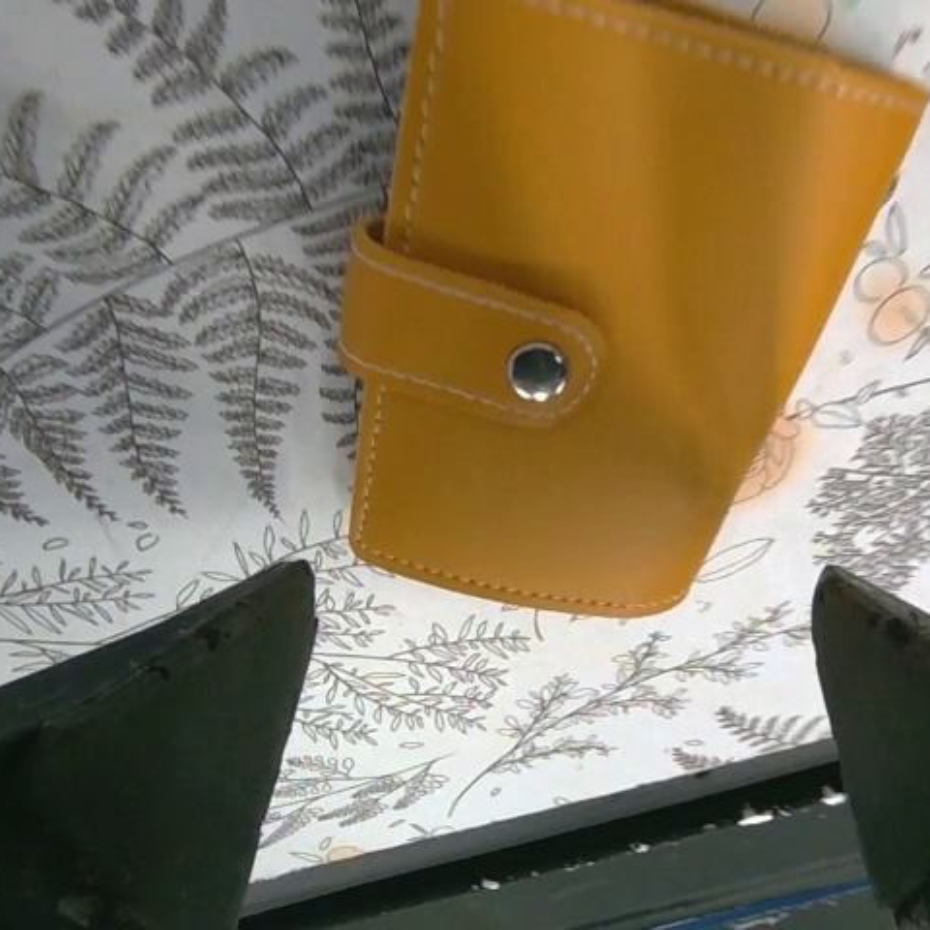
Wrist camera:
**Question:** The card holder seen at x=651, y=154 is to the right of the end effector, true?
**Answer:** yes

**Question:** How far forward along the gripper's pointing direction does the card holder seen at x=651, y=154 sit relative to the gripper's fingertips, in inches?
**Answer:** I'd say 1.2 in.

